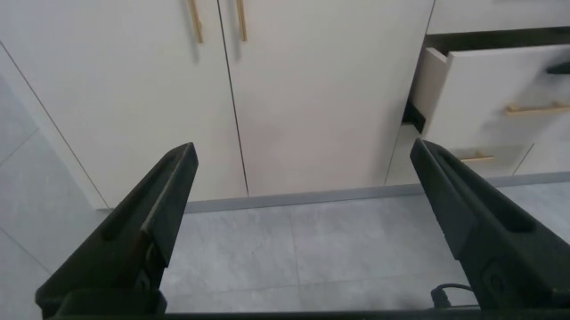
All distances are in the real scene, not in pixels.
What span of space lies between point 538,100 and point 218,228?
33.83 inches

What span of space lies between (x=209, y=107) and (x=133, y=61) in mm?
166

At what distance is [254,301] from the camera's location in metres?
0.702

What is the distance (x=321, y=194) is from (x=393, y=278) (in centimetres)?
31.3

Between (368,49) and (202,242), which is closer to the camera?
(368,49)

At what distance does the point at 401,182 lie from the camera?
0.844m

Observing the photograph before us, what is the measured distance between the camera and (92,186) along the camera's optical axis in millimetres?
721

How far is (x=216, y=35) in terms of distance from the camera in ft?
1.726

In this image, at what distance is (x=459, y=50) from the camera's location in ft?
1.973

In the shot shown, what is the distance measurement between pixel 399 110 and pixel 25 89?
2.582 ft

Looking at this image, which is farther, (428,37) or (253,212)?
(253,212)

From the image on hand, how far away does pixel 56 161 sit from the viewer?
640 mm

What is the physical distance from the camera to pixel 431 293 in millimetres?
678

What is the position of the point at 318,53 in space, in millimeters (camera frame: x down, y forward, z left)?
(-219, 571, -67)

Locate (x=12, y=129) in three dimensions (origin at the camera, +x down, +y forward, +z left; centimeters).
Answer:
(-6.4, 53.2, 51.8)

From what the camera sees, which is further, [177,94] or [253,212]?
[253,212]

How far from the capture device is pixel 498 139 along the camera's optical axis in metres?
0.676
